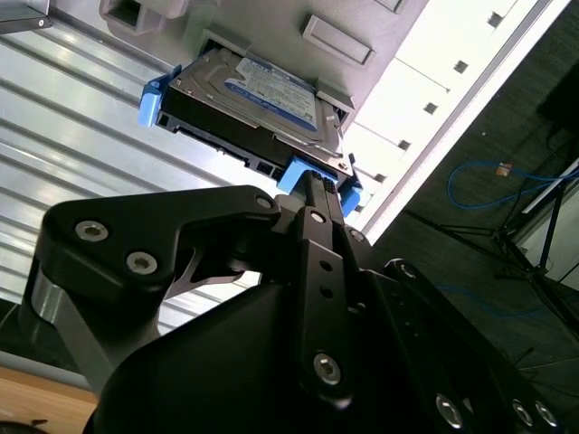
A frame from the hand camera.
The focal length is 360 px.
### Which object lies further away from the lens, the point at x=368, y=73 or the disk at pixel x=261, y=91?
Between the point at x=368, y=73 and the disk at pixel x=261, y=91, the greater distance from the camera belongs to the point at x=368, y=73.

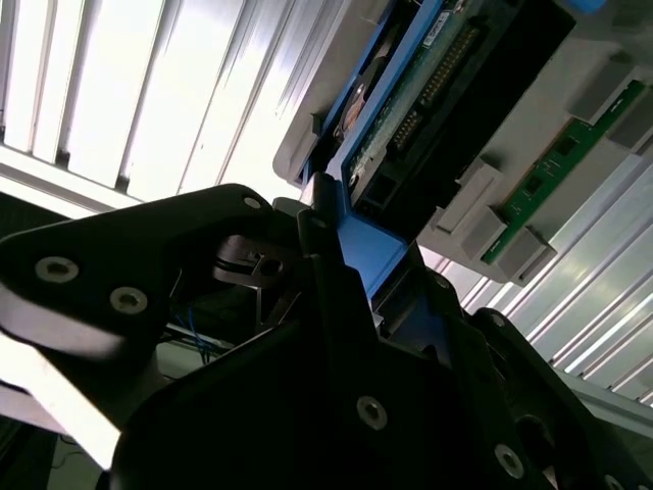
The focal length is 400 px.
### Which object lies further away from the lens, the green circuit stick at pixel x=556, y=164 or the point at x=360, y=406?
Between the green circuit stick at pixel x=556, y=164 and the point at x=360, y=406, the greater distance from the camera belongs to the green circuit stick at pixel x=556, y=164.

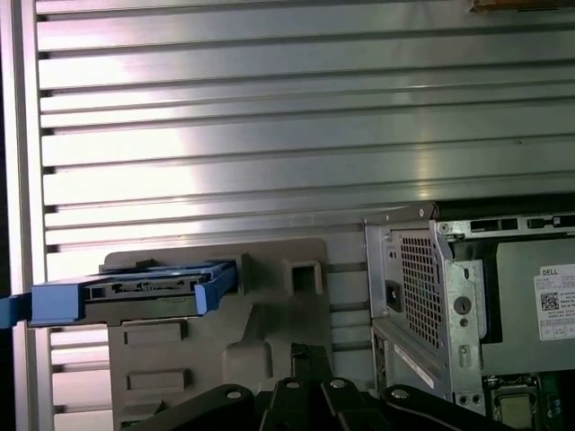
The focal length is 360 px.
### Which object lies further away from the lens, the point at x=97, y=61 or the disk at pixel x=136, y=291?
Between the point at x=97, y=61 and the disk at pixel x=136, y=291, the greater distance from the camera belongs to the point at x=97, y=61.

